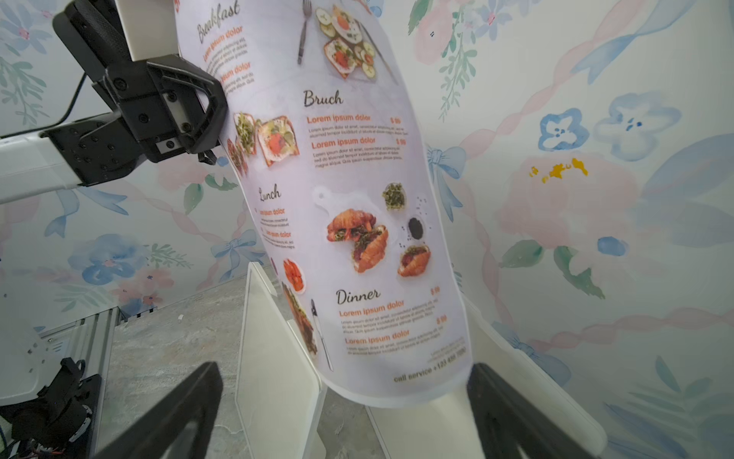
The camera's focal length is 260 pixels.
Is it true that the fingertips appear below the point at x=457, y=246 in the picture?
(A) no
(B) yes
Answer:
(B) yes
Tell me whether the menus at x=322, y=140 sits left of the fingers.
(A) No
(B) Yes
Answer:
(B) Yes
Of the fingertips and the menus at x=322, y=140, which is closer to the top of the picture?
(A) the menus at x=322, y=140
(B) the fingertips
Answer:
(A) the menus at x=322, y=140
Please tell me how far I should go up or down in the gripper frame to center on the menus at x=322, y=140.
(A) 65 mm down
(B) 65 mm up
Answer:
(B) 65 mm up
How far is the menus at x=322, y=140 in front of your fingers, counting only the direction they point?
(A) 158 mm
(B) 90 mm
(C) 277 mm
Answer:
(B) 90 mm
